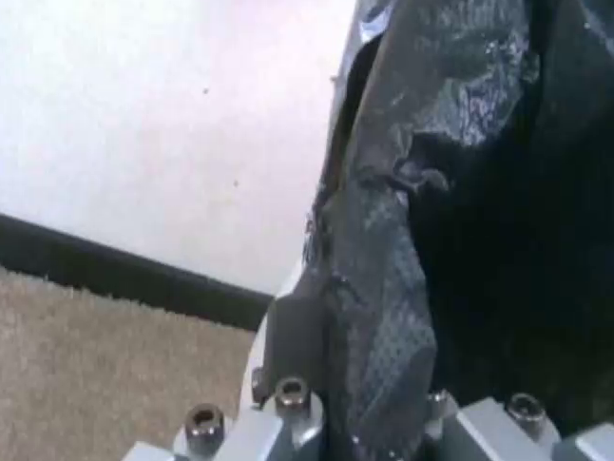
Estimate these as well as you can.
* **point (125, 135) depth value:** 44 cm
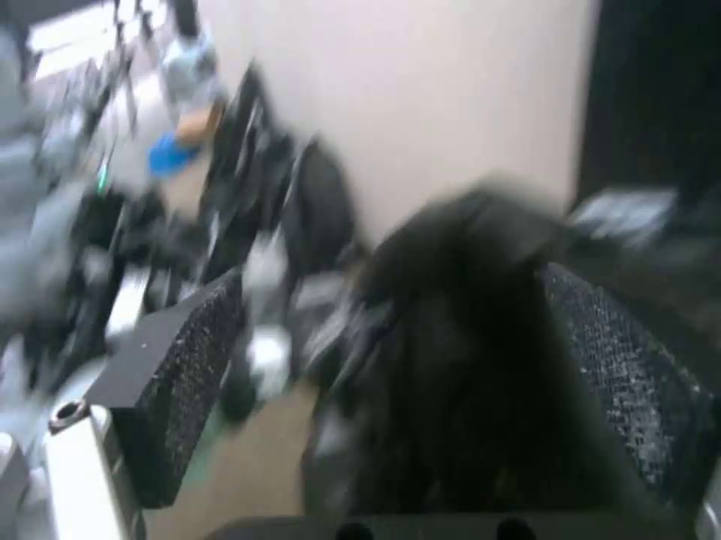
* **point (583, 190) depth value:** 37 cm
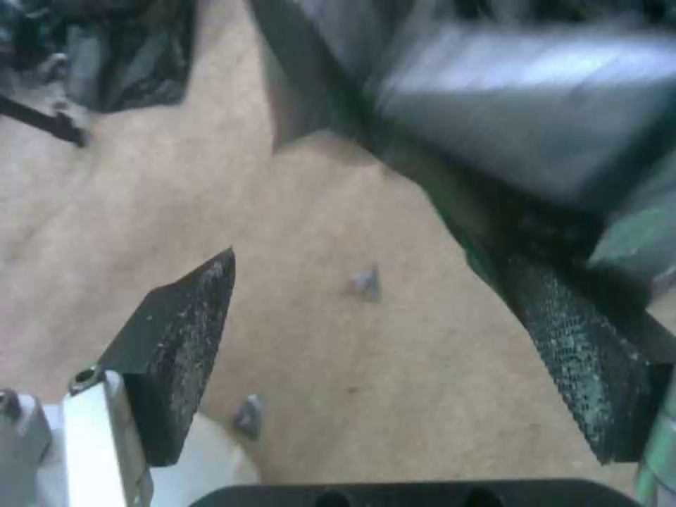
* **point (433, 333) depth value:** 52 cm
